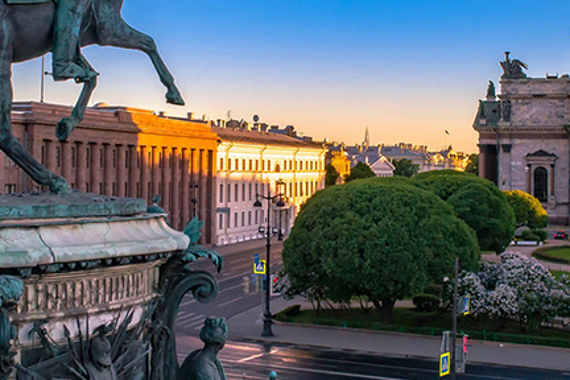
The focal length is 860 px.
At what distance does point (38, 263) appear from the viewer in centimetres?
680

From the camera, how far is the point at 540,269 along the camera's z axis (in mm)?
38751

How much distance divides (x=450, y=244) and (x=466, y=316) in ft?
13.6

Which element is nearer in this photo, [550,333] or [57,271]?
[57,271]

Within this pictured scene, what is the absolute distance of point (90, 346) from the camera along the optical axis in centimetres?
721

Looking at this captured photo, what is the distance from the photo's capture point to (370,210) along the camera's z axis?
1568 inches

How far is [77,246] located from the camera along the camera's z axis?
7.13 metres

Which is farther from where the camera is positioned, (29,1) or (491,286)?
(491,286)

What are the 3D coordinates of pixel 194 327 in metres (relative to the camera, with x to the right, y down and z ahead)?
(-3.96, 6.10, 39.11)

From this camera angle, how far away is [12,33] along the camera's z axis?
25.7 feet

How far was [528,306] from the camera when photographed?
37.2 m

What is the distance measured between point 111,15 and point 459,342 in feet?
86.5

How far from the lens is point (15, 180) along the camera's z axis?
5388 cm

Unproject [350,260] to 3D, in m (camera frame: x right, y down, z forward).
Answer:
(2.93, 3.13, 38.20)

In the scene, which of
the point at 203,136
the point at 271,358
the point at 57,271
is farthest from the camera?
the point at 203,136

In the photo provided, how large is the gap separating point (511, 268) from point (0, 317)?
34.4 meters

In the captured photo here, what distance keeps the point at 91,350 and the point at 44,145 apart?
4933cm

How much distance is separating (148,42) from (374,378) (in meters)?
24.6

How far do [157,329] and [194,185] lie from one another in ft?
218

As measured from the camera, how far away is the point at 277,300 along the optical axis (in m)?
50.3

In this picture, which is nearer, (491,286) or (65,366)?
(65,366)

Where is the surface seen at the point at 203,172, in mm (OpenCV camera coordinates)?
(-7234, -1656, 78335)

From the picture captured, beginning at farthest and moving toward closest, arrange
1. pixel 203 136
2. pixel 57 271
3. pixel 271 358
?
pixel 203 136
pixel 271 358
pixel 57 271
